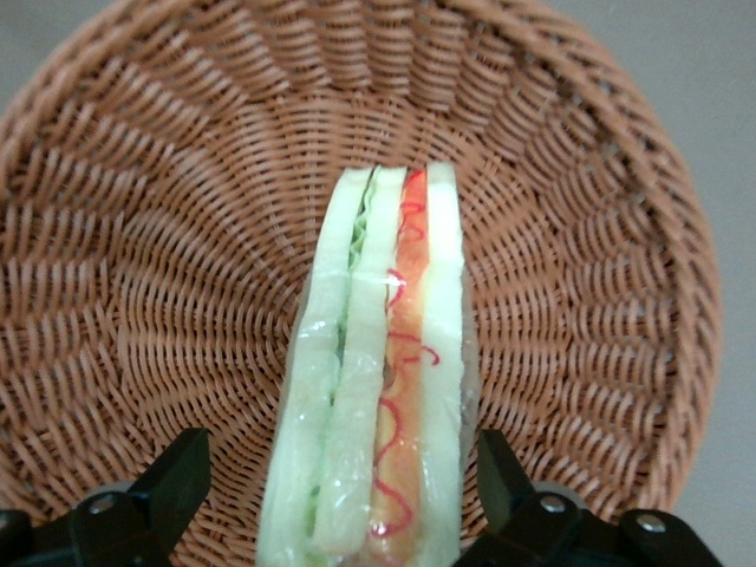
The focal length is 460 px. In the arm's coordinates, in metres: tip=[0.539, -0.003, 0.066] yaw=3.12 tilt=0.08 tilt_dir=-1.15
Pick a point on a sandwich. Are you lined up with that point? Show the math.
Sandwich: pixel (378, 378)
Where the gripper would land: (347, 436)
Error right in the image: about 0.012 m
Error up in the image: about 0.031 m
Image right, in the arm's axes = (cos(yaw), sin(yaw)) = (cos(3.12), sin(3.12)) = (-1.000, 0.022)
Image up, in the arm's axes = (-sin(yaw), cos(yaw)) = (-0.022, -1.000)
Move = error right * image right + error up * image up = 0.012 * (-1.000, 0.022) + 0.031 * (-0.022, -1.000) = (-0.013, -0.031) m
Target = tip + move = (0.539, -0.003) + (-0.013, -0.031) = (0.526, -0.034) m
Length of the move = sqrt((-0.013)^2 + (-0.031)^2) = 0.034 m
Lined up (within 0.02 m)? 0.034 >= 0.02, so no
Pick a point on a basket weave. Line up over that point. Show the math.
Basket weave: pixel (155, 248)
Where the gripper would land: (347, 436)
Error right in the image: about -0.095 m
Error up in the image: about 0.067 m
Image right, in the arm's axes = (cos(yaw), sin(yaw)) = (cos(3.12), sin(3.12)) = (-1.000, 0.022)
Image up, in the arm's axes = (-sin(yaw), cos(yaw)) = (-0.022, -1.000)
Move = error right * image right + error up * image up = -0.095 * (-1.000, 0.022) + 0.067 * (-0.022, -1.000) = (0.094, -0.069) m
Target = tip + move = (0.539, -0.003) + (0.094, -0.069) = (0.633, -0.072) m
Length of the move = sqrt(0.094^2 + (-0.069)^2) = 0.117 m
Lined up before the move (within 0.02 m)? 0.117 >= 0.02, so no
